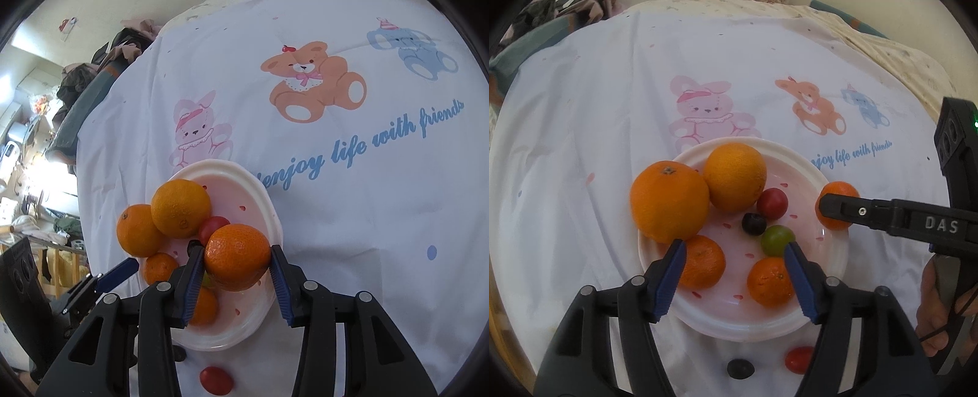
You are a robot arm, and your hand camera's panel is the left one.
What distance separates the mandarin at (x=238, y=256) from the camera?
0.098 meters
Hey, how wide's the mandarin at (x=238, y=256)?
0.038 meters
